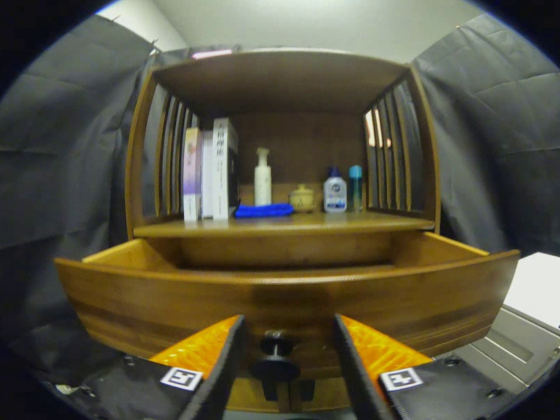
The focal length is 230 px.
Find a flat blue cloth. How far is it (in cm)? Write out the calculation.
Position in the image: (263, 211)
Edges: (234, 212), (293, 209)
Span in the image = √((293 − 234)² + (212 − 209)²) = 59 px
Physical span ≈ 13.7 cm
Distance from the camera = focal length × physical span ÷ span in the image = 230 × 13.7 ÷ 59 = 53.4 cm
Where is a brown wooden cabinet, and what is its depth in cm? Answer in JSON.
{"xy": [283, 82], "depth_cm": 42.4}
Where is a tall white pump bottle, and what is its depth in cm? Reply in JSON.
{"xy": [261, 177], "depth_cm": 55.9}
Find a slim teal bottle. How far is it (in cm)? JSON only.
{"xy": [356, 186], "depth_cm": 58.7}
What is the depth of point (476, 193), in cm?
85.8
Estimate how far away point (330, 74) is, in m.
0.380
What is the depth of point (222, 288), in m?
0.160
